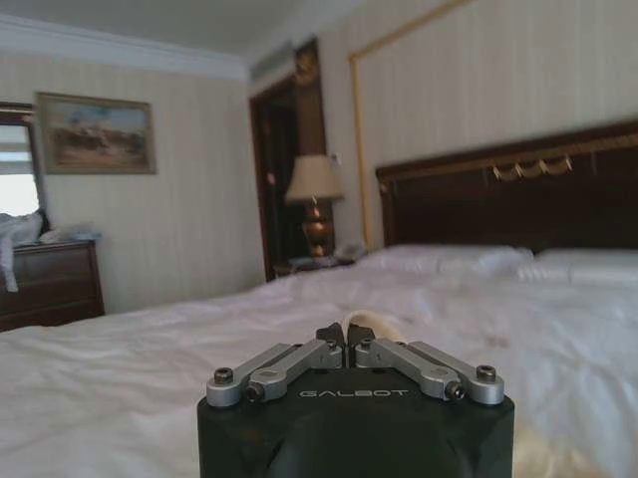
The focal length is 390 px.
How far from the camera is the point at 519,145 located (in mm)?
1846

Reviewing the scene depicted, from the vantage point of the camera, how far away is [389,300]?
4.041 feet

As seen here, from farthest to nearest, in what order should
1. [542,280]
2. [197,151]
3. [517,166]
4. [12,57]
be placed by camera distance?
[197,151]
[12,57]
[517,166]
[542,280]

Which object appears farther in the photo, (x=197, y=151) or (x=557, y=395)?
(x=197, y=151)

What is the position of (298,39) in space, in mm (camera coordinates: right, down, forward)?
(-185, -1670, 3175)

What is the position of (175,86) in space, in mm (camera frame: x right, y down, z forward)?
(-1319, -1438, 3539)

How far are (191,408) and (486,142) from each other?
1.906 metres

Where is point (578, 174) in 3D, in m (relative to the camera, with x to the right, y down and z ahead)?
(1.102, -0.299, 1.670)

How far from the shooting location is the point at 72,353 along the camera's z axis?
1.087m

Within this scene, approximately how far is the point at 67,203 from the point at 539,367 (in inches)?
132.58

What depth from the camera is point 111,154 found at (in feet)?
10.555

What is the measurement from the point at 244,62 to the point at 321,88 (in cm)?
131.2

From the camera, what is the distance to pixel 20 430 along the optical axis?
2.193ft

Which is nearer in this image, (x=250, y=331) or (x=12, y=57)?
(x=250, y=331)

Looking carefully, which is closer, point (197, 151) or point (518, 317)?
point (518, 317)

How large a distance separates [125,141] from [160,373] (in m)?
2.961

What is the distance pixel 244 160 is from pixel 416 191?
2149 mm

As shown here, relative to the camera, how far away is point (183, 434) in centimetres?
61.5

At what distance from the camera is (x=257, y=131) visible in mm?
3933

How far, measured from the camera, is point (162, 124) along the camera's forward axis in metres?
3.477

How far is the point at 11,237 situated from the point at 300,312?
7.228ft

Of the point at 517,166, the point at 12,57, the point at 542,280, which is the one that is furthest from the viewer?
the point at 12,57

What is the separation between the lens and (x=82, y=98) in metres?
3.082
